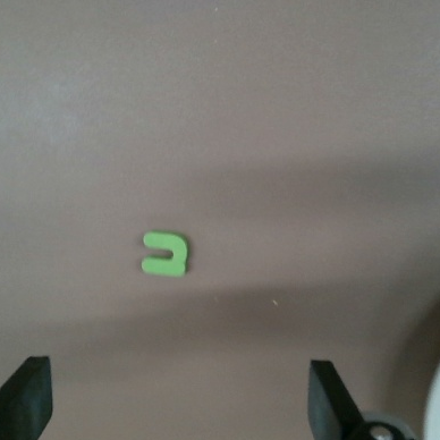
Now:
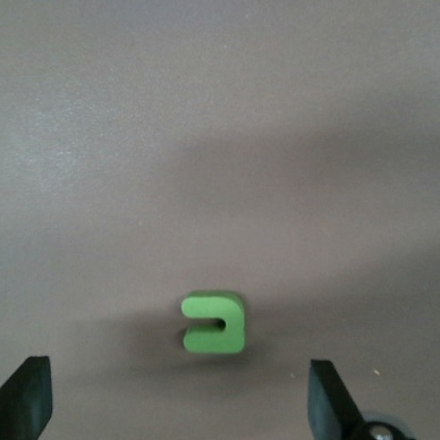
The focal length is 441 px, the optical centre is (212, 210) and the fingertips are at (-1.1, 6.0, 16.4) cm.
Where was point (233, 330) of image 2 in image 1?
[177, 260]
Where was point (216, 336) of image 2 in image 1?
[165, 263]
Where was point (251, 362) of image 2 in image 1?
[188, 285]
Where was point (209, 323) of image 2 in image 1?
[162, 253]
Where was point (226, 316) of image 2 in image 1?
[174, 249]
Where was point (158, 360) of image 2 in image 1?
[120, 277]
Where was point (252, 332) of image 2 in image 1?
[191, 263]
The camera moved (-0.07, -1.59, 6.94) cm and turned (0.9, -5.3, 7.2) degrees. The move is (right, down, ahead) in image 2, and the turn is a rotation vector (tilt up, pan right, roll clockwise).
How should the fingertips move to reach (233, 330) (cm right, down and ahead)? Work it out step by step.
Match in image 1: (177, 260)
Lens distortion: small
Corrected for the turn = (177, 260) rotated by (-0.9, 5.3, -7.2) degrees = (225, 268)
Shift in y = 268 - 330 = -62 px
Pixels from centre = 268 - 210 = 58 px
Depth = (focal length * move down - pixels from centre * move ahead) / shift = (441 * (-1.59) - 58 * 6.94) / (-62) = (-701.19 - 402.52) / (-62) = -1103.71 / (-62) = 17.8 cm
Right of the camera = (x - centre x) * depth / focal length = (233 - 212) * 17.8 / 441 = 0.8 cm
Down from the camera = (y - centre y) * depth / focal length = (330 - 210) * 17.8 / 441 = 4.8 cm
Offset = (right, down, depth) - fingertips = (0.8, 4.8, 17.8) - (-1.1, 6.0, 16.4) = (1.9, -1.2, 1.4) cm
Is that point where the fingertips would close? maybe
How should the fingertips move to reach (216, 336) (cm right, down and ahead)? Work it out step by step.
Match in image 1: (165, 263)
Lens distortion: small
Corrected for the turn = (165, 263) rotated by (-0.9, 5.3, -7.2) degrees = (213, 273)
Shift in y = 273 - 336 = -63 px
Pixels from centre = 273 - 210 = 63 px
Depth = (focal length * move down - pixels from centre * move ahead) / shift = (441 * (-1.59) - 63 * 6.94) / (-63) = (-701.19 - 437.22) / (-63) = -1138.41 / (-63) = 18.1 cm
Right of the camera = (x - centre x) * depth / focal length = (216 - 212) * 18.1 / 441 = 0.2 cm
Down from the camera = (y - centre y) * depth / focal length = (336 - 210) * 18.1 / 441 = 5.2 cm
Offset = (right, down, depth) - fingertips = (0.2, 5.2, 18.1) - (-1.1, 6.0, 16.4) = (1.3, -0.8, 1.7) cm
Is that point where the fingertips would close? no
